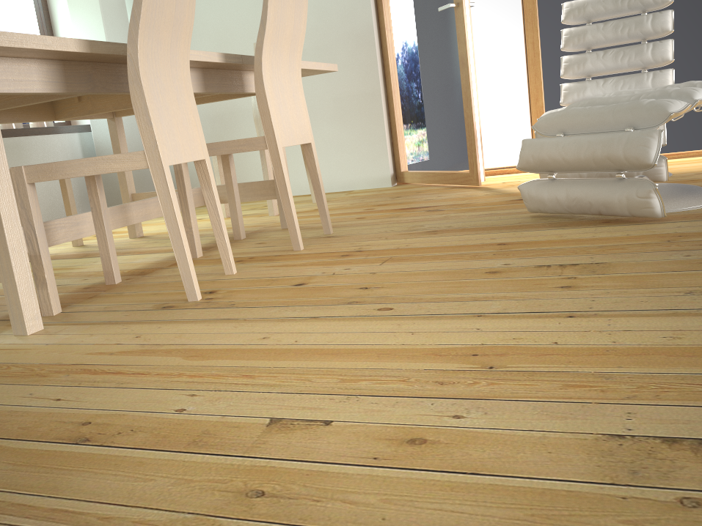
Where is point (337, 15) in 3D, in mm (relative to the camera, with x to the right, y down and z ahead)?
(-87, -1630, 4239)

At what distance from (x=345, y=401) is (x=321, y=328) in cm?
41

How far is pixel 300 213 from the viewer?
3.57 m

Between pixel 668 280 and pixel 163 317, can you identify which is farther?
pixel 163 317

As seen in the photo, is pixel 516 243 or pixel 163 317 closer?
pixel 163 317

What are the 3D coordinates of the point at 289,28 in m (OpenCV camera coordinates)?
(-0.23, -0.89, 2.45)

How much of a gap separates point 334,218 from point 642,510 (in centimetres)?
257

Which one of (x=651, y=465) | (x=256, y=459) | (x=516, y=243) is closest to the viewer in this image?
(x=651, y=465)

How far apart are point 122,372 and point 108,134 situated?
3.64 meters

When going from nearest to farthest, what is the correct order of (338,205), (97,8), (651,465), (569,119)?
(651,465) → (569,119) → (338,205) → (97,8)

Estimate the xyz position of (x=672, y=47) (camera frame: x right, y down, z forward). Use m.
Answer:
(1.65, -1.11, 3.33)

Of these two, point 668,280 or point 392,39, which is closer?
point 668,280

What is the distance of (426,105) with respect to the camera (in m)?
3.99

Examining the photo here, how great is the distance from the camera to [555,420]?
2.96 ft

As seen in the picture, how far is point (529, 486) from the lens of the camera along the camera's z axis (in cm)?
76

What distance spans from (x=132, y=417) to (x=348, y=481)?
1.50ft

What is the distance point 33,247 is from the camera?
1.86 m

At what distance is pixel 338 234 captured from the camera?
271 centimetres

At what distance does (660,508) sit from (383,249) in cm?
161

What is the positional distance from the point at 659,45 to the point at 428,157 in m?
1.42

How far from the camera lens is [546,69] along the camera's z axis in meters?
4.04

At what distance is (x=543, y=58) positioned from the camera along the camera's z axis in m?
4.03

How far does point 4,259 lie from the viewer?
5.49 ft
